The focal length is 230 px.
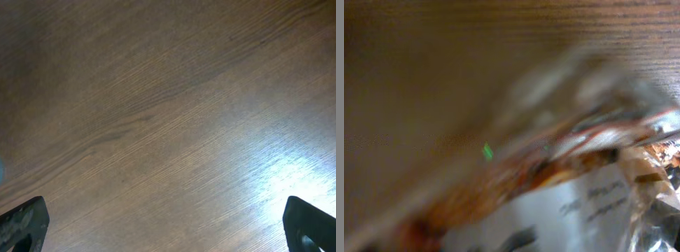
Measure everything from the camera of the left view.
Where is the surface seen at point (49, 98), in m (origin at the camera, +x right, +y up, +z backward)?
(-0.167, 0.039, -0.321)

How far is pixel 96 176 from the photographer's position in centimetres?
33.4

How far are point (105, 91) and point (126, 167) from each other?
0.112 m

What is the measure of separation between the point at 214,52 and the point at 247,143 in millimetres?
140

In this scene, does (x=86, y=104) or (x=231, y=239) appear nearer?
(x=86, y=104)

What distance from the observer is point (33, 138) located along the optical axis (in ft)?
1.071

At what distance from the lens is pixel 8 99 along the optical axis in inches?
12.60

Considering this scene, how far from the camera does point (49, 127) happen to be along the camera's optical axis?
32.5 cm

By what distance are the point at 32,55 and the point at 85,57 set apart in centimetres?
7.4

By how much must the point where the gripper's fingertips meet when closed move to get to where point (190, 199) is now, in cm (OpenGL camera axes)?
(3.4, -7.5, -24.5)

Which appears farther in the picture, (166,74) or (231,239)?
(231,239)

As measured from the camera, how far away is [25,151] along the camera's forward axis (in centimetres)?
32.8

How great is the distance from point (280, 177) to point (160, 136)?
0.190 meters

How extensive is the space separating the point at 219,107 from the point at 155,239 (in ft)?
0.725

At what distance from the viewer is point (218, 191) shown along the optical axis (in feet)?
1.114

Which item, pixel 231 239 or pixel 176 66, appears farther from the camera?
pixel 231 239

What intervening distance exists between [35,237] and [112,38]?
28.4 cm

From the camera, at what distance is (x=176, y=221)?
1.125 feet

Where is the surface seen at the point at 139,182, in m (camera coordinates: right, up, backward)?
(-0.042, -0.083, -0.336)

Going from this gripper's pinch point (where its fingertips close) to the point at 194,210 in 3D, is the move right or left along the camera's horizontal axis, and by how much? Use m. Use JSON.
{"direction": "right", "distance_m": 0.041}

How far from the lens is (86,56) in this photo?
1.038 ft

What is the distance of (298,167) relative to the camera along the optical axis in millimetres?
338

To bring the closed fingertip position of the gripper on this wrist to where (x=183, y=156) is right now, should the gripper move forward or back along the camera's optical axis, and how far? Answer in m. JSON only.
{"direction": "forward", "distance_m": 0.239}

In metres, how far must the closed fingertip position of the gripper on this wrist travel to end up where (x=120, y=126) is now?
0.244

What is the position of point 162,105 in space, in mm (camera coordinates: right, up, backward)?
(-7, 29, -325)
